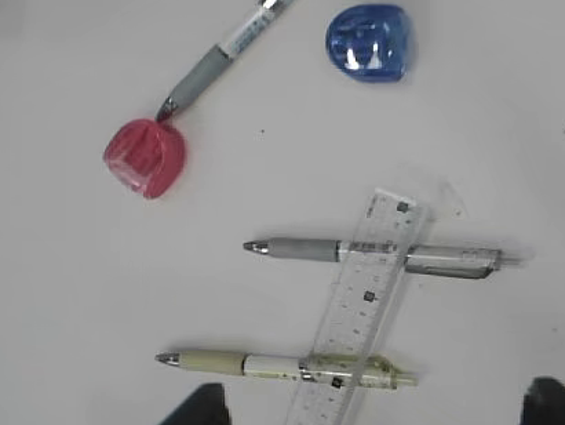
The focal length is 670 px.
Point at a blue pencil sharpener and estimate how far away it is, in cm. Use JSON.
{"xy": [367, 39], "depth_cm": 34.0}
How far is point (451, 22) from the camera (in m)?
0.347
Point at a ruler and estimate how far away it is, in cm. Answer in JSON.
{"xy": [394, 218], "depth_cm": 34.7}
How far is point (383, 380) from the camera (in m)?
0.356
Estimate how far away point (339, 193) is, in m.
0.365
